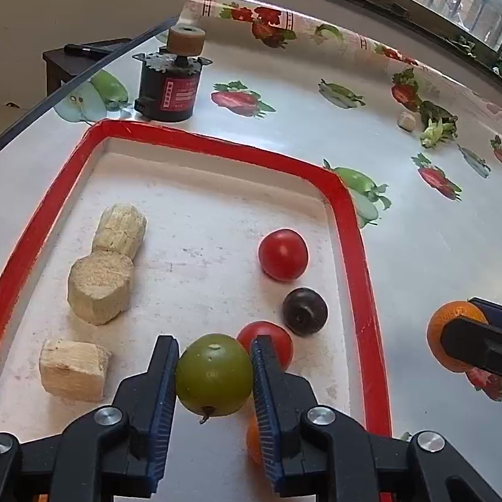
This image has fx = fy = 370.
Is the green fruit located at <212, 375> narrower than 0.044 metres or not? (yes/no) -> yes
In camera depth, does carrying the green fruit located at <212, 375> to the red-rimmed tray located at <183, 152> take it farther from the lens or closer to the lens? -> farther
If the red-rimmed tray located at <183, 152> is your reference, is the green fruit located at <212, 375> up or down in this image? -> down
